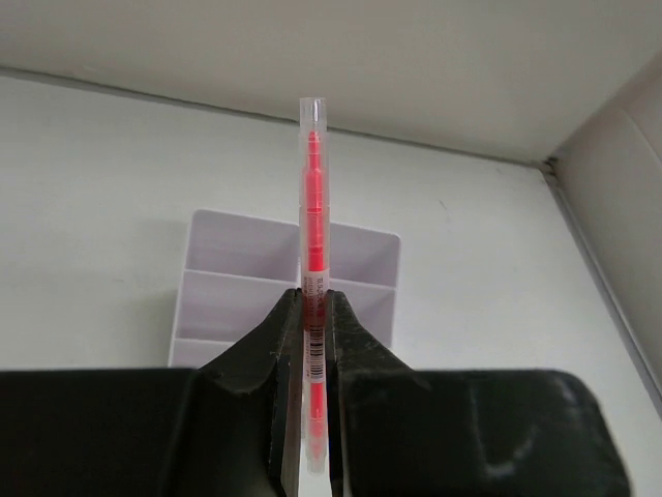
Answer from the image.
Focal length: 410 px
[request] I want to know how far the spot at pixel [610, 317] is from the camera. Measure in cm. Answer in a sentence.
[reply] It's about 66cm away.
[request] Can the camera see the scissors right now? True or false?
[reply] false
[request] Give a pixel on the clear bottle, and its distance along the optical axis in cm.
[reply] I don't see any clear bottle in this image.
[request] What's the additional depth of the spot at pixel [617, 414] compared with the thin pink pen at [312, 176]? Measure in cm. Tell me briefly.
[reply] 42cm.
